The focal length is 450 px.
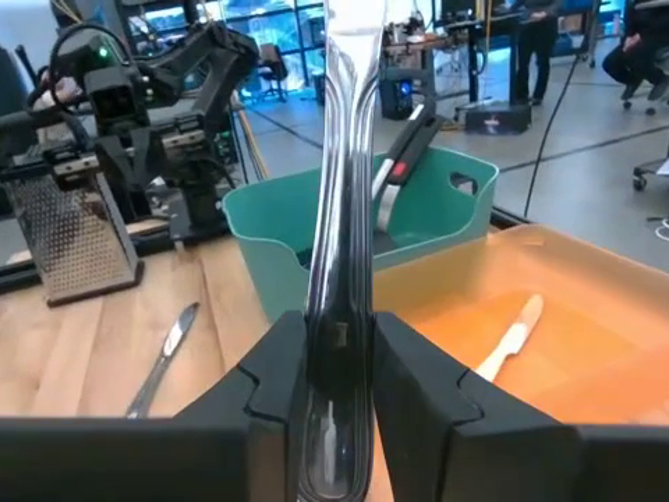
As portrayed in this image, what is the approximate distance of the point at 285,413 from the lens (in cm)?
6.1

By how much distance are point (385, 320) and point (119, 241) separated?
0.571 metres

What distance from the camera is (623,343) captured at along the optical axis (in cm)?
38.4

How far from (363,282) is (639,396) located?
0.291 metres

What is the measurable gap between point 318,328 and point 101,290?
1.888 feet

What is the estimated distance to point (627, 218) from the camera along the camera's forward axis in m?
2.391

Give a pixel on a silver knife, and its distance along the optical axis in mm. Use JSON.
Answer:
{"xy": [342, 209], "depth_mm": 109}

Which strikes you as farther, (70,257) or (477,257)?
(70,257)

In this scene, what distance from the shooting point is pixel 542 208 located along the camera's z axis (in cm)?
264.2

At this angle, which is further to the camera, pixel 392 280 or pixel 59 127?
pixel 59 127

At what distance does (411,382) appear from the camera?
0.077m

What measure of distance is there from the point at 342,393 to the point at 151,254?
0.653 m

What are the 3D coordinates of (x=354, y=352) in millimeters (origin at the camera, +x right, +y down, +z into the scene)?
(4, 23, 105)

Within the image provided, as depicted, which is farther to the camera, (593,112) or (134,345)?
(593,112)

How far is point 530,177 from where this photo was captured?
305.5 cm

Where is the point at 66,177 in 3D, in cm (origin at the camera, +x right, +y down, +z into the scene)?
(-32.6, -8.9, 52.4)

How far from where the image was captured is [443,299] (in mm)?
454

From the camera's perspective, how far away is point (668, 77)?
12.486ft
